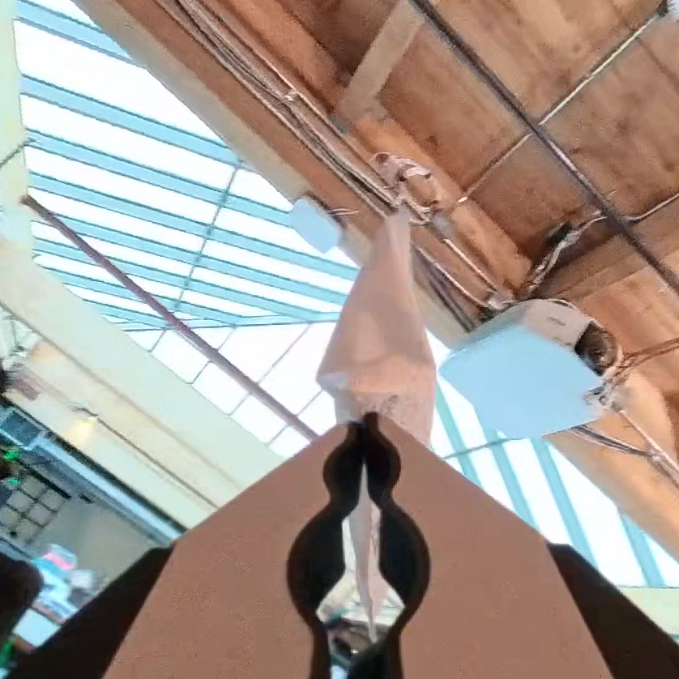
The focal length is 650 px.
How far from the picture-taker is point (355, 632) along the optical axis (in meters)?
2.742

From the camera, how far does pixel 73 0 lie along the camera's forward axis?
3050 millimetres

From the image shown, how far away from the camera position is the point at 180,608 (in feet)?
0.264

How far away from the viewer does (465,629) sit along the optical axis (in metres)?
0.075

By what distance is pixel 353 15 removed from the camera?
3.057 meters

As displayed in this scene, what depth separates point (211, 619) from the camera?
0.078 m

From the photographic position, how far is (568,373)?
237.2cm

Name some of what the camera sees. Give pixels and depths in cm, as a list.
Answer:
- white paper bag [378, 352]: 16.5 cm
